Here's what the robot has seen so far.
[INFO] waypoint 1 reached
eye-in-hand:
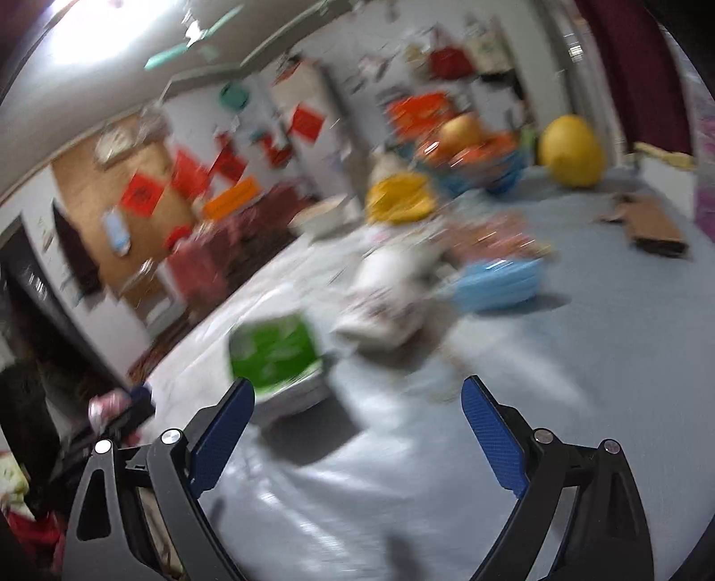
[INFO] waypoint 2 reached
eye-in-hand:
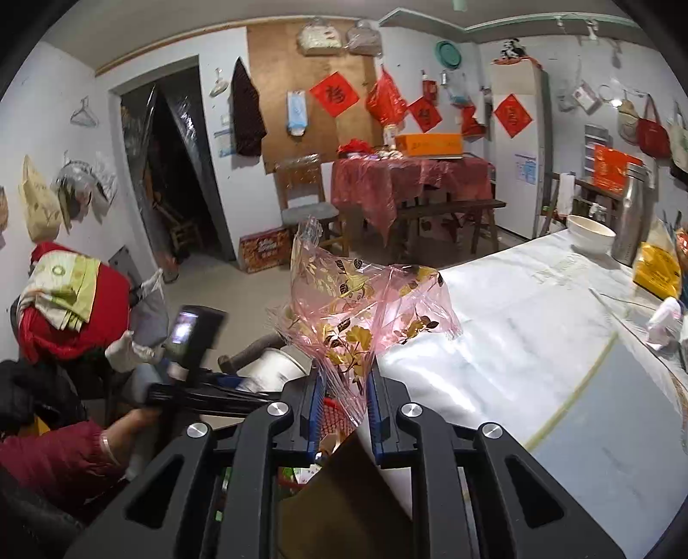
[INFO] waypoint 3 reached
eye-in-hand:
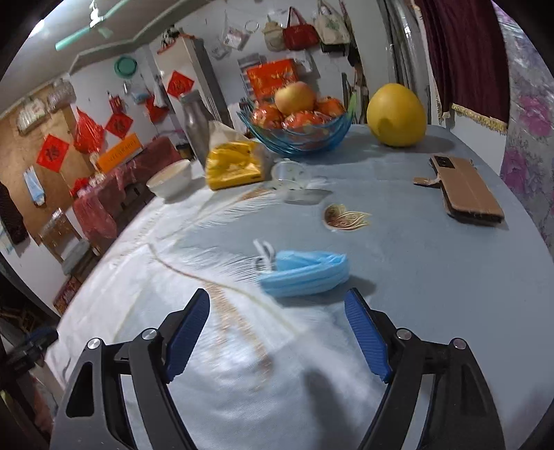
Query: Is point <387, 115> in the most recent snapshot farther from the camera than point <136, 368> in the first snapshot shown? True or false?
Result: false
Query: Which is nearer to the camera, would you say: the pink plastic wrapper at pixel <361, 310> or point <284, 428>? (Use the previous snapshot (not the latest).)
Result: point <284, 428>
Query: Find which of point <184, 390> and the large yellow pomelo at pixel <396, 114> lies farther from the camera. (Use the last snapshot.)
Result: the large yellow pomelo at pixel <396, 114>
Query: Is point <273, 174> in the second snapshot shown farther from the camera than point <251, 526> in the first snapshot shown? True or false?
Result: true
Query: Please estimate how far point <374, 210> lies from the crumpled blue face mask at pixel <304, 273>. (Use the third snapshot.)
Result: roughly 13.3 cm
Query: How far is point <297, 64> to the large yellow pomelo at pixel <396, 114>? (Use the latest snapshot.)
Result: roughly 199.7 cm
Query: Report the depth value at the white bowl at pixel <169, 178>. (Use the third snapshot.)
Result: roughly 40.3 cm
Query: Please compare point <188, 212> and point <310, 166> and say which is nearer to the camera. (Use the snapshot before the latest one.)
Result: point <310, 166>
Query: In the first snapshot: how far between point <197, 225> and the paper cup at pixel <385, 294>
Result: roughly 191.4 cm
